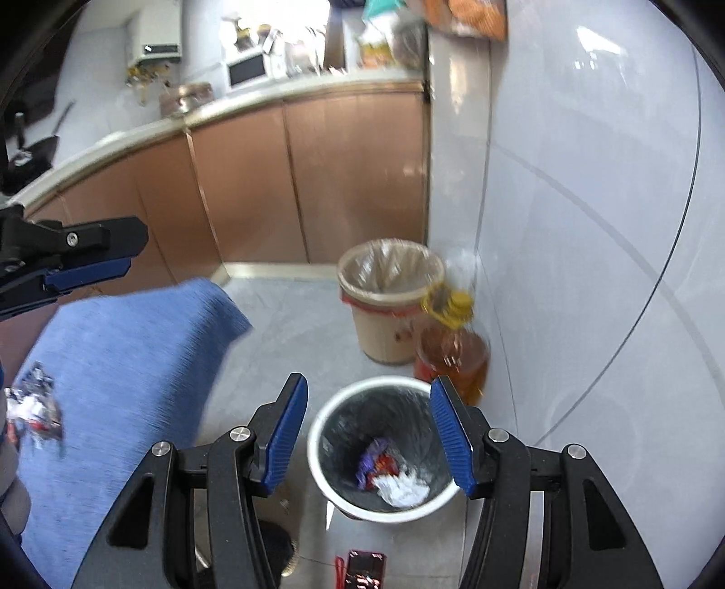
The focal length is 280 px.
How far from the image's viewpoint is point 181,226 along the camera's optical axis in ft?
2.87

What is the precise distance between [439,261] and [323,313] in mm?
484

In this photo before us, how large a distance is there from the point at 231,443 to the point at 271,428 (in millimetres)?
14

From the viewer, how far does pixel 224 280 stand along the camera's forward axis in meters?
1.20

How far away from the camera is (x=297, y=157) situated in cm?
82.3

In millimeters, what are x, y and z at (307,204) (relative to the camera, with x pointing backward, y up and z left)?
(-935, 371, 219)

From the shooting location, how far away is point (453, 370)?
1.732 ft

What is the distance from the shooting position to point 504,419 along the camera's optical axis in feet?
1.33

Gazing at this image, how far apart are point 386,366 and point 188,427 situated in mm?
625

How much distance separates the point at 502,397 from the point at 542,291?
214mm

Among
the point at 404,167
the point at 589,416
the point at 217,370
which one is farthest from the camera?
the point at 404,167

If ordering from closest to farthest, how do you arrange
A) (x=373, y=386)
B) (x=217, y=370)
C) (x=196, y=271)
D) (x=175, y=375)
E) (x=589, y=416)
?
(x=589, y=416), (x=175, y=375), (x=217, y=370), (x=373, y=386), (x=196, y=271)

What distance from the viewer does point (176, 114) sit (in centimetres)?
67.2

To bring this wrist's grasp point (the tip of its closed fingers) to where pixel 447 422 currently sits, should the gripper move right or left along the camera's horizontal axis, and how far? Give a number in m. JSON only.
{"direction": "right", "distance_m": 0.026}

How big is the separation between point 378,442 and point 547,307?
423mm

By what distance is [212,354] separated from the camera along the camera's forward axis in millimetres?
324

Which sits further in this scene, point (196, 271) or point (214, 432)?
point (196, 271)

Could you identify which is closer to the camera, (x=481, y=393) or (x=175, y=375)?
(x=175, y=375)

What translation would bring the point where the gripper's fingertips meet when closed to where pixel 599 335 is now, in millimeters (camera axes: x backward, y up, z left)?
(-54, 13, -201)

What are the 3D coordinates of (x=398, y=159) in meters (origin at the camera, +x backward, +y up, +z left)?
(-0.785, 0.468, -0.091)

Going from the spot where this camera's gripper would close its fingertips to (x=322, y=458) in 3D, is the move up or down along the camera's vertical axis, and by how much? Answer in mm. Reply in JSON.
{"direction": "down", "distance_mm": 193}

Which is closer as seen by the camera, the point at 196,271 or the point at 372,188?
the point at 372,188

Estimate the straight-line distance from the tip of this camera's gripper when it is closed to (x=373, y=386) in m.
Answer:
0.35

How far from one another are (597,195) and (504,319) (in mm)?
325

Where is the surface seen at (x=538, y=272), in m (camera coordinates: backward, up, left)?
(-0.327, 0.049, -0.230)

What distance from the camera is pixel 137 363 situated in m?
0.25

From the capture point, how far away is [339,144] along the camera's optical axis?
777 mm
